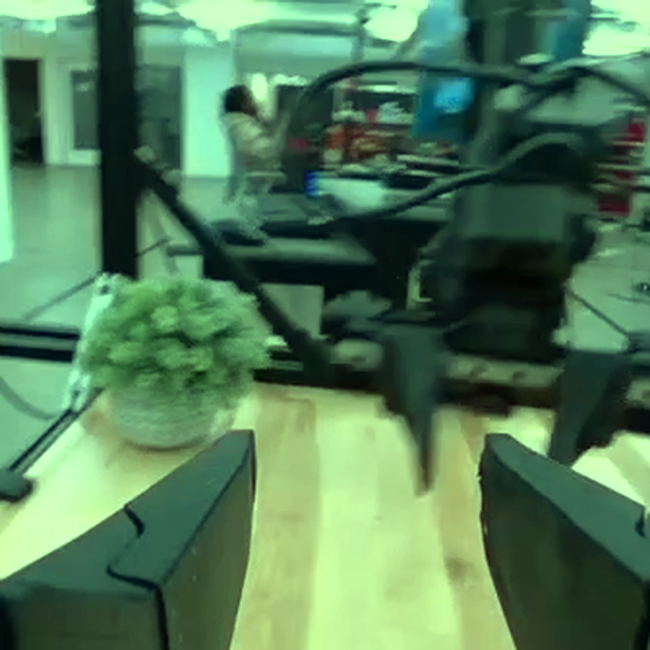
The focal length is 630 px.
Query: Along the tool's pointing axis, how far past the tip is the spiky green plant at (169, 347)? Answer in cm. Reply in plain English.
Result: Around 35.8 centimeters forward.
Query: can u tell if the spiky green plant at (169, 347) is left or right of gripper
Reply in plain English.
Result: left
